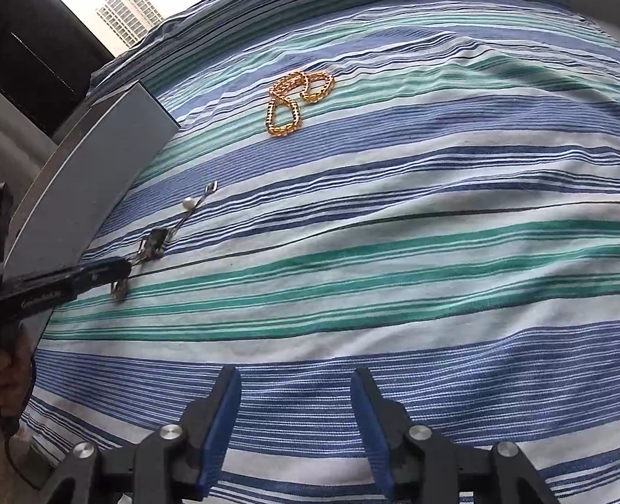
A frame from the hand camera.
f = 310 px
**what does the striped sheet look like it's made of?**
It looks like woven fabric, possibly cotton.

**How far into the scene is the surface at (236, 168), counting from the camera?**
approximately 25.9 centimetres

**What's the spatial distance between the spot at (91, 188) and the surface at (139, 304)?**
approximately 20.3 centimetres

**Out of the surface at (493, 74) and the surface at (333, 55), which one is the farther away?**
the surface at (333, 55)

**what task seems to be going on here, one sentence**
It looks like small items laid out on a striped cloth are being handled or picked up with grippers, though nothing is held in the near jaws yet.

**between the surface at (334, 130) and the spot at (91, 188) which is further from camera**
the spot at (91, 188)

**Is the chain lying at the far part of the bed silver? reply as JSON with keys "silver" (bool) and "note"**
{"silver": false, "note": "The chain is gold-coloured, not silver."}

